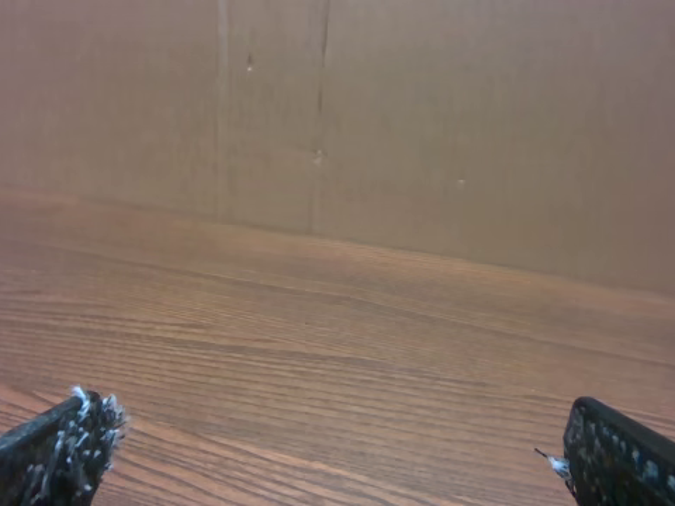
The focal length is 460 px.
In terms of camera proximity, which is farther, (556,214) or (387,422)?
(556,214)

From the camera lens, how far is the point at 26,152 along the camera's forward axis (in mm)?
723

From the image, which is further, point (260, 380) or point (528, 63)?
point (528, 63)

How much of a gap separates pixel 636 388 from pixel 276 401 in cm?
31.4

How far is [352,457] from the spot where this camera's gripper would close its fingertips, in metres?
0.242

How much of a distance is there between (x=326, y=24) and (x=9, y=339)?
0.471m

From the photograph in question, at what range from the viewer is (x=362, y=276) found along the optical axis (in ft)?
1.814

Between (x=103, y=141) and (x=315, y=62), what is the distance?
0.347 metres

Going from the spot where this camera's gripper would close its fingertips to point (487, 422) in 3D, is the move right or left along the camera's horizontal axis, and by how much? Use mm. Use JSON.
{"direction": "right", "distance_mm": 114}

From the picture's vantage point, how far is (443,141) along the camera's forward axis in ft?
1.871

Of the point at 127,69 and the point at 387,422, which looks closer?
the point at 387,422

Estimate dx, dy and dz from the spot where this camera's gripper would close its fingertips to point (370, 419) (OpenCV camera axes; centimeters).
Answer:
(2.3, 9.1, 24.9)

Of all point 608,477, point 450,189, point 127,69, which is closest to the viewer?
point 608,477

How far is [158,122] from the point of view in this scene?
65.2 centimetres

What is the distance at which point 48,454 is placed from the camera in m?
0.072

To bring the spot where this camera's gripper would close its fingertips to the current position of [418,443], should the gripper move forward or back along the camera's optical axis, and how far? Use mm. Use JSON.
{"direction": "forward", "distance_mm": 231}

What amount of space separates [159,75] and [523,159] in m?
0.495

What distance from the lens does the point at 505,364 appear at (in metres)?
0.417

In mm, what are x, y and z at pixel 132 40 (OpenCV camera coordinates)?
(-276, -288, 618)

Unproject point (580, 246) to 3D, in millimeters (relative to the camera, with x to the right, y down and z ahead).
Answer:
(311, -8, 577)

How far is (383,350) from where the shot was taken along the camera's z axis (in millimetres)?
422

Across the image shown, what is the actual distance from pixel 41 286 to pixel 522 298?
0.529 meters

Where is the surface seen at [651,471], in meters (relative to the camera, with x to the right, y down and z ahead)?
(0.048, 0.034, 0.069)

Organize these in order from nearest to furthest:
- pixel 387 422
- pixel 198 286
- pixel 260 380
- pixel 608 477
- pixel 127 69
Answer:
pixel 608 477, pixel 387 422, pixel 260 380, pixel 198 286, pixel 127 69

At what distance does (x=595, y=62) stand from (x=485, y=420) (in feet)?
1.355

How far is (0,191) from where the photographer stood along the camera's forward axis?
0.725 meters

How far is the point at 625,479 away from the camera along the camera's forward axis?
0.075m
